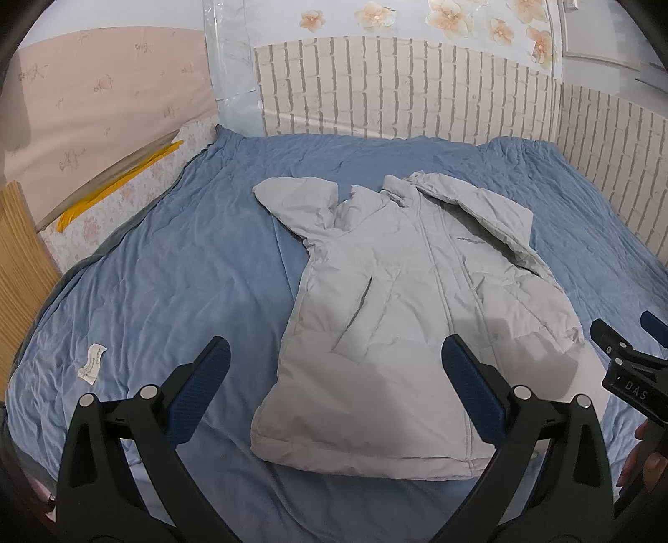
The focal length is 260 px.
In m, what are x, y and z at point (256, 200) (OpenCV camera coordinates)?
(-0.219, -0.208, 0.720)

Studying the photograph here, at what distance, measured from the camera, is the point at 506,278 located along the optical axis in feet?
1.36

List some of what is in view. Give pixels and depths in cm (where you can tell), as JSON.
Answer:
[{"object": "blue bedspread", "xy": [167, 267], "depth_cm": 52.4}, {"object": "brick-pattern wall panel", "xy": [397, 92], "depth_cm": 107.5}, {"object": "wooden board", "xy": [21, 259]}, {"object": "white label", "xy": [93, 362]}, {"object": "light grey padded jacket", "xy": [401, 318], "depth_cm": 33.1}, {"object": "yellow strip", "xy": [115, 186]}]

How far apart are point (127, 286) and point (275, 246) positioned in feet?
1.27

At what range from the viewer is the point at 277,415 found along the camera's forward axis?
8.73 inches

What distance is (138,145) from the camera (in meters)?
0.67

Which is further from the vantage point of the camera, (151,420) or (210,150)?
(210,150)

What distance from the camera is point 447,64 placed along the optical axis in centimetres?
91.0

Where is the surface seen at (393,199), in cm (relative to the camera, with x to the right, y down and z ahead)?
(15.7, -18.0, 62.2)

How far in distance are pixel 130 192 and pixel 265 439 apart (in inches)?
35.89

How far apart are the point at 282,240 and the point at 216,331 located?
253 millimetres

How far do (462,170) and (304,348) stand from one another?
3.135 feet

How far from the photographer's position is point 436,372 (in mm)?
264

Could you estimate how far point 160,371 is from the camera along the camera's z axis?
32.0cm

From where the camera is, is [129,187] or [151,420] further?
[129,187]

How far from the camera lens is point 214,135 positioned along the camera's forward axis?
3.762 ft

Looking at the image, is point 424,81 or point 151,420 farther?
point 424,81

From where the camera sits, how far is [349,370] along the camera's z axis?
266 millimetres
